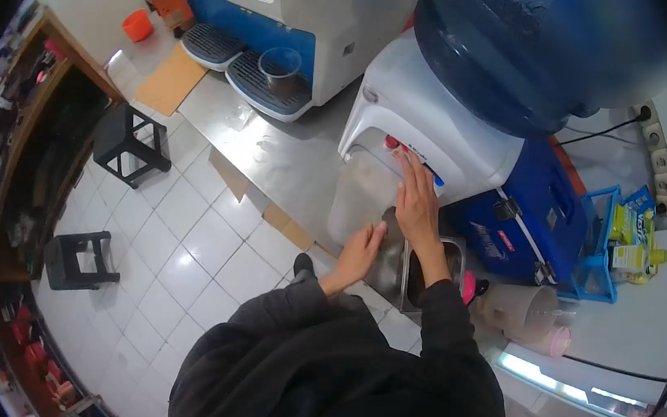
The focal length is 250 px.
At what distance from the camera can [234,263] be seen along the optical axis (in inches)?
51.52

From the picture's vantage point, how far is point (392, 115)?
0.36 m

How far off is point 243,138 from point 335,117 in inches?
9.75

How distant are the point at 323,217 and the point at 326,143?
18.9cm

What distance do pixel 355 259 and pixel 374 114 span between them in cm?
23.2

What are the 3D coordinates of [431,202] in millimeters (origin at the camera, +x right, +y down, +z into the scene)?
(157, -10, 380)

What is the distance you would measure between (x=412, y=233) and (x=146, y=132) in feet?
5.84

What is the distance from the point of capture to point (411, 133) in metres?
0.35

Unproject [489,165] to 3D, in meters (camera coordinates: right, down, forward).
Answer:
(0.223, -0.065, 0.307)

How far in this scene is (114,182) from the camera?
126.2cm

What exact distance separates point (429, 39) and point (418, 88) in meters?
0.07

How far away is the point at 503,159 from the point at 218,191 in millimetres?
1392

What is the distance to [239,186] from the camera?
1.05m

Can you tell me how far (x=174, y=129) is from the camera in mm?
1367

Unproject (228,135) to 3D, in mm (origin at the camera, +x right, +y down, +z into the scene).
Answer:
(-279, -196, 603)

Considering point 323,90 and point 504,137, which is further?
point 323,90

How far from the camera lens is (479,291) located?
597 mm

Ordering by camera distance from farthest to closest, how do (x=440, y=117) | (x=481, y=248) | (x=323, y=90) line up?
(x=481, y=248) → (x=323, y=90) → (x=440, y=117)

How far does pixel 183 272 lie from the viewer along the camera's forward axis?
4.118 feet

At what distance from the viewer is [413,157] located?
0.38 m

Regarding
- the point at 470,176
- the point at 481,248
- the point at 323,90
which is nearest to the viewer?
the point at 470,176

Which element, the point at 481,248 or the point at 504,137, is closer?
the point at 504,137
